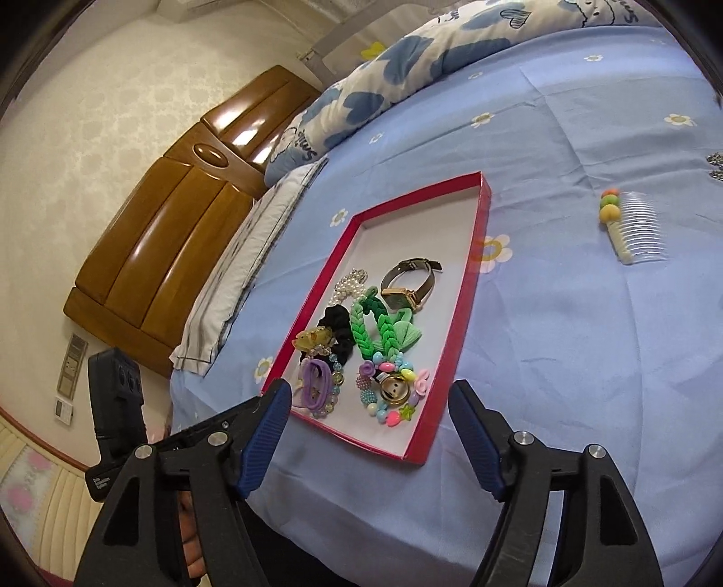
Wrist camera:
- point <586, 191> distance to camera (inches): 7.1
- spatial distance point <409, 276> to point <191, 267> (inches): 37.5
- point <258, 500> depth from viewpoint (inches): 9.8
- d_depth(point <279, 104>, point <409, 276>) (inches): 35.3
